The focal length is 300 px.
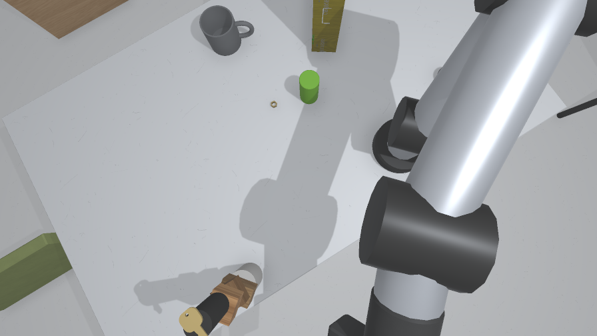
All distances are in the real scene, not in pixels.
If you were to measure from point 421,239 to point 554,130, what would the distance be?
1.721 m

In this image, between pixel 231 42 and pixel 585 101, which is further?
pixel 585 101

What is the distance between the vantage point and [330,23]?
59.2cm

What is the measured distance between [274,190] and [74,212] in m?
0.435

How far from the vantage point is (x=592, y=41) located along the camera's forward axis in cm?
156.1

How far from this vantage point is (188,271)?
633mm

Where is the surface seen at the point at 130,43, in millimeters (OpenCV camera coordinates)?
(-896, -665, 1625)

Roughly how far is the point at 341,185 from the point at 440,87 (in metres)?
0.304

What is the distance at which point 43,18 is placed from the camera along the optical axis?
1498 mm

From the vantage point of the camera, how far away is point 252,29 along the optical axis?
662mm

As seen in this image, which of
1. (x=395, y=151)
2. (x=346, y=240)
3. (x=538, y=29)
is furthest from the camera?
(x=346, y=240)

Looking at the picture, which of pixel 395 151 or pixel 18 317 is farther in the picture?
pixel 18 317

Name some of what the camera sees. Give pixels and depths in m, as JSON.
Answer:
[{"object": "cylinder", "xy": [211, 312], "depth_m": 0.358}, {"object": "mug", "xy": [220, 25], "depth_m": 0.697}, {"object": "key", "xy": [192, 321], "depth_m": 0.345}]

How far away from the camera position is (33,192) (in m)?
1.519

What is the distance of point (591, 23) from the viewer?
0.256m

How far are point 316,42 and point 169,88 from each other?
0.346 m

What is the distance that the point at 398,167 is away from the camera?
2.029 ft

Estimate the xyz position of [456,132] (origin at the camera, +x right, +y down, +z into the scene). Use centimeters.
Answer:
(13.5, -3.1, 26.0)
